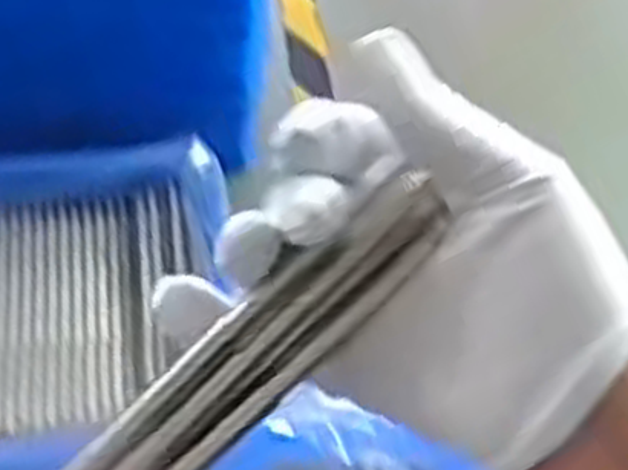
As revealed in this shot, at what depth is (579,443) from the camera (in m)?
0.338

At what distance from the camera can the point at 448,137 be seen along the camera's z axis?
0.338 metres

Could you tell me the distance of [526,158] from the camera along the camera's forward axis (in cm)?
33.7

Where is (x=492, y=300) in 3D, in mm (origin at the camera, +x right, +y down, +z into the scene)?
(50, 18, 341)

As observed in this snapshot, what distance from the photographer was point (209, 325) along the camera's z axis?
370mm

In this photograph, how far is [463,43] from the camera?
1.699 metres

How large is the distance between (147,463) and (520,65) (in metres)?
1.428

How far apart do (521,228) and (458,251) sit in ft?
0.065

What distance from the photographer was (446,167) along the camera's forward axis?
1.126ft

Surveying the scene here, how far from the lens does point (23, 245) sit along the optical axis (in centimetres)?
101.3

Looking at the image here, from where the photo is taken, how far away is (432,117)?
338 mm

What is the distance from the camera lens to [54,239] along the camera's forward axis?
1.018 m

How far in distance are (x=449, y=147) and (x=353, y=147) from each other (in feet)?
0.128

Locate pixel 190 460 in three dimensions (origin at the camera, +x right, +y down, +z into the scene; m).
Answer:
(-0.038, 0.068, 0.378)

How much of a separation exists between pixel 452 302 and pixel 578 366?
39mm

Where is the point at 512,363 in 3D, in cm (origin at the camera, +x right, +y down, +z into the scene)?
(5.5, 3.5, 34.0)
